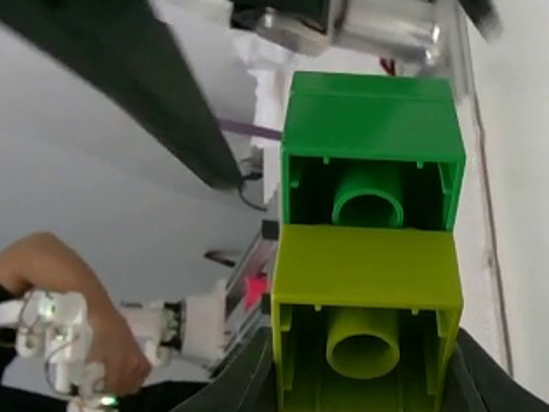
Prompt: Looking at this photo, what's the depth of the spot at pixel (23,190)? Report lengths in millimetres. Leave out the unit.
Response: 1661

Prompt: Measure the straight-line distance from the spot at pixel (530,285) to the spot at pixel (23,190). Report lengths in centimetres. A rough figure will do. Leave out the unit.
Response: 147

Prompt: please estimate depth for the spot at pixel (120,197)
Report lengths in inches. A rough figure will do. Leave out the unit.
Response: 67

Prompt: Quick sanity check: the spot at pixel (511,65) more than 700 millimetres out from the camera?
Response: no

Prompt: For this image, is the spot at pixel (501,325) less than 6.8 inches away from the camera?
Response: no

